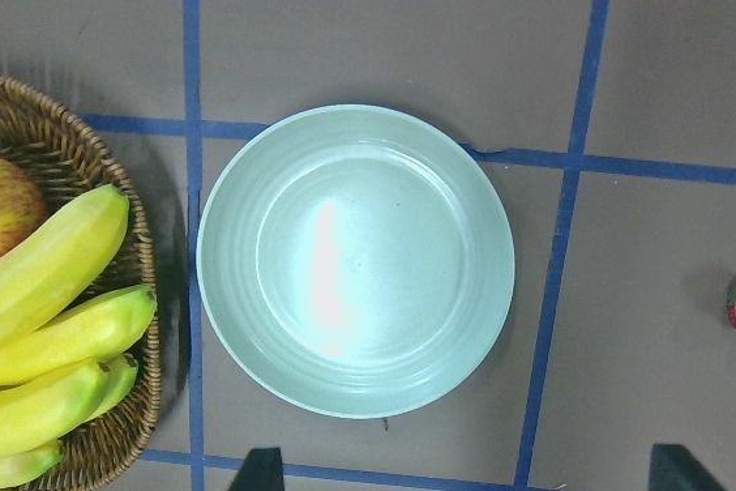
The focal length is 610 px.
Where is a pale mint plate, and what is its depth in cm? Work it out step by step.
Pixel: (356, 260)
Opposite edges: (196, 261), (513, 261)
Apparent span = 513 − 196 = 317 px
Real span ≈ 19.5 cm
Distance = focal length × real span ÷ apparent span = 610 × 19.5 ÷ 317 = 37.5 cm
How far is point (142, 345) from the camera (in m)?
0.389
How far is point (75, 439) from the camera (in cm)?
43.5
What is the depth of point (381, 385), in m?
0.413
